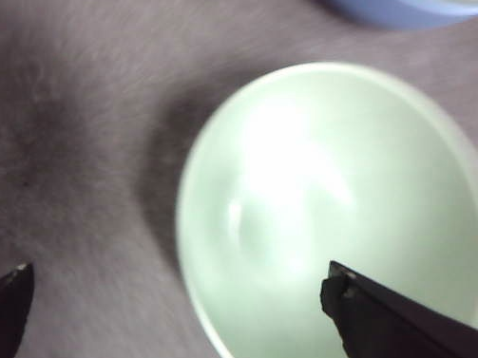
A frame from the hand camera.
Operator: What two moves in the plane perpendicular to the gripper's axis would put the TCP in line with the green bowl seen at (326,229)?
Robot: You'd move 2.8 inches to the right and 0.8 inches down.
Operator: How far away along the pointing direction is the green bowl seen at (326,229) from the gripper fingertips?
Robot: About 3.1 inches, forward only.
